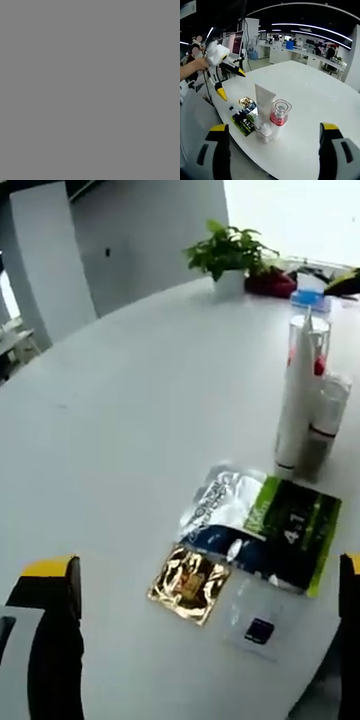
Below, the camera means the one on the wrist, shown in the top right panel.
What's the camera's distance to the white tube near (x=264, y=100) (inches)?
7.0 inches
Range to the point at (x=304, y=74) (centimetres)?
73.3 centimetres
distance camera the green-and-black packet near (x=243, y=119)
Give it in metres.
0.296 metres
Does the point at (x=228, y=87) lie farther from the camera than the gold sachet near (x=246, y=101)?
yes
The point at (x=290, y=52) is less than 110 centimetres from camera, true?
no
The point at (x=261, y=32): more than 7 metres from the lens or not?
no
